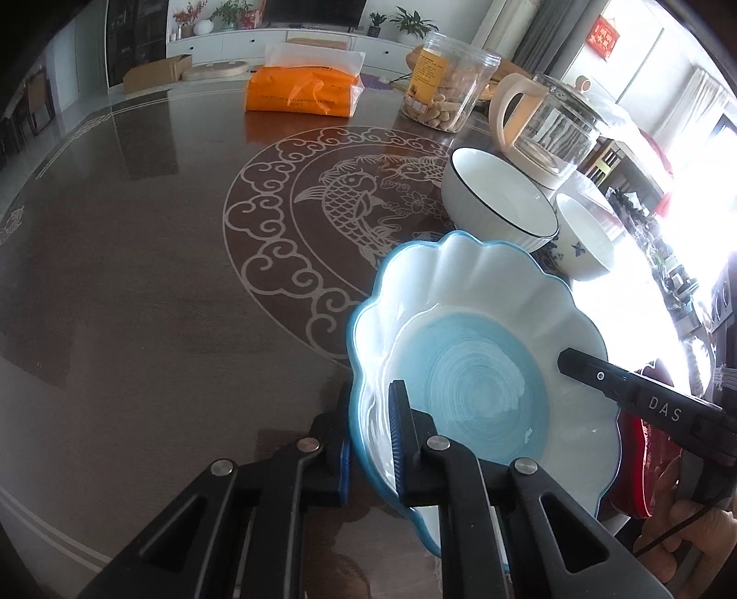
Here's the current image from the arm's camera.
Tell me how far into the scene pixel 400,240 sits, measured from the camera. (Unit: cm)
21.9 centimeters
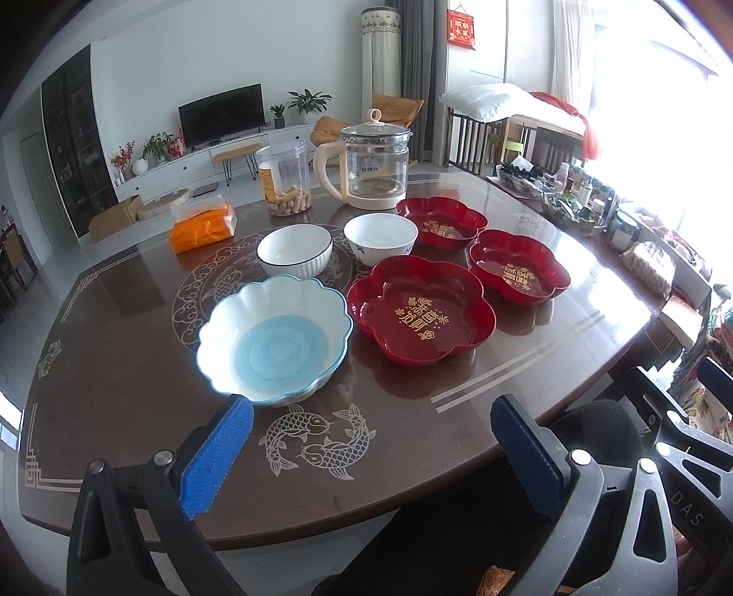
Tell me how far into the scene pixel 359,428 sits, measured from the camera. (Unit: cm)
26.5 centimeters
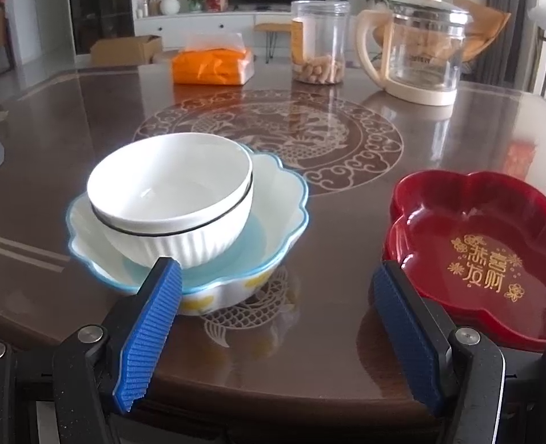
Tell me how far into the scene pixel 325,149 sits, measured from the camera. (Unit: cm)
41.4 centimeters
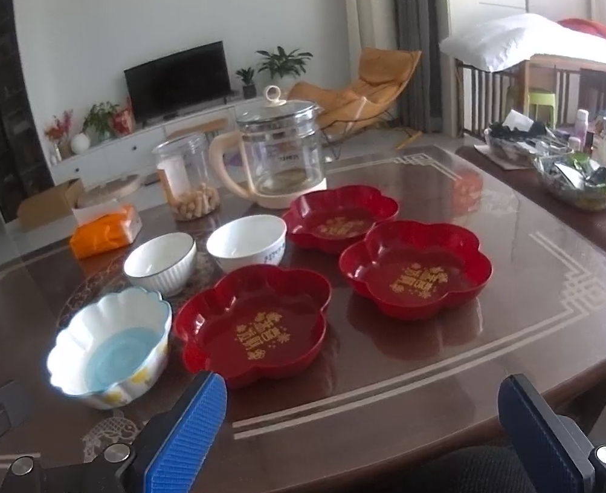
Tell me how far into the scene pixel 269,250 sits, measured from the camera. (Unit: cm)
47.2 centimeters
